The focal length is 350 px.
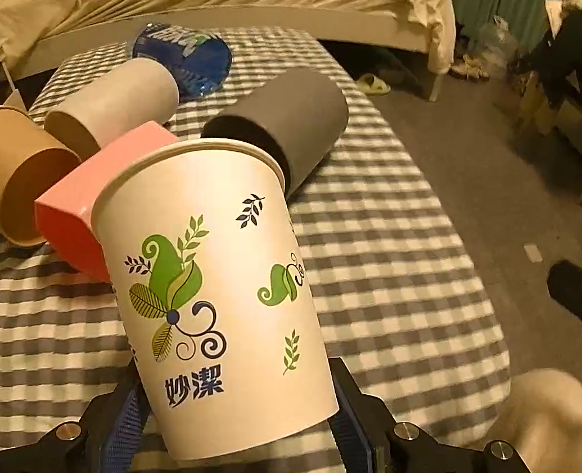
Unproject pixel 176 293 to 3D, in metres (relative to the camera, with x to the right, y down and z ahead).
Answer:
(-0.027, 0.014, 0.079)

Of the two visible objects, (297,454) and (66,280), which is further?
(66,280)

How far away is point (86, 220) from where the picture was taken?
0.147 m

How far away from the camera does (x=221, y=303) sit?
0.079 m

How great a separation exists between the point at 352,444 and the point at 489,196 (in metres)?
1.282

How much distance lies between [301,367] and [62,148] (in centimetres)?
19.5

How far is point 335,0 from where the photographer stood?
1093 millimetres

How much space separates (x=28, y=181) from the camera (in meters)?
0.164

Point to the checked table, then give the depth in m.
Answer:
(390,285), 0.210 m

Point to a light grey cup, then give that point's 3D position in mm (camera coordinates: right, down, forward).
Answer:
[120, 111], at (-119, -95, 219)

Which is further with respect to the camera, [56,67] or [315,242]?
[56,67]

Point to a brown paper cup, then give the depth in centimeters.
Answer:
(2, 173), 14.9 centimeters

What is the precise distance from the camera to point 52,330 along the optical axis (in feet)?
0.530

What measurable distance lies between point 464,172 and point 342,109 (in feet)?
3.707

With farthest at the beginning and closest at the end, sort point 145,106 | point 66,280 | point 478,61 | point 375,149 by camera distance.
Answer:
point 478,61 → point 375,149 → point 145,106 → point 66,280

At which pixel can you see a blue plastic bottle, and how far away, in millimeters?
[188,55], 278 millimeters

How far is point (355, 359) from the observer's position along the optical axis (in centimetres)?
17.8

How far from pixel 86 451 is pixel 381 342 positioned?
0.161m

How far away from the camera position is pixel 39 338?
15.7 centimetres

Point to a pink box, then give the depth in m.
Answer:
[91,180], 0.162 m

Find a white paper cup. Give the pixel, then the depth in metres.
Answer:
[219,297], 0.080 metres

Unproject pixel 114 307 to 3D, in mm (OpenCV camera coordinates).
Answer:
(-101, 40, 178)

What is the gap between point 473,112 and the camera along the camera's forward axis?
5.099 ft
